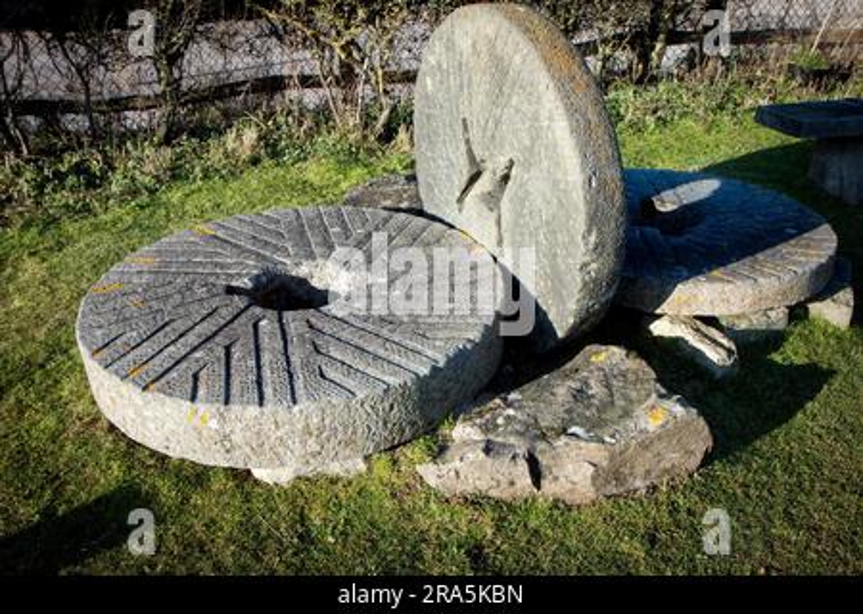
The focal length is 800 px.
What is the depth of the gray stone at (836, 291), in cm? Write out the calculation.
Endpoints: (839, 257), (840, 328)
Physical span ~ 36.2 cm
Apparent span = sqrt((840 - 839)**2 + (328 - 257)**2) = 71 px
Distance from the camera = focal length * physical span / apparent span = 800 * 36.2 / 71 = 407.9 cm
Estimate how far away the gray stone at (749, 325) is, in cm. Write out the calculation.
Endpoints: (718, 322), (789, 311)
Physical span ~ 34.2 cm
Apparent span = sqrt((789 - 718)**2 + (322 - 311)**2) = 72 px
Distance from the camera = focal length * physical span / apparent span = 800 * 34.2 / 72 = 380.0 cm
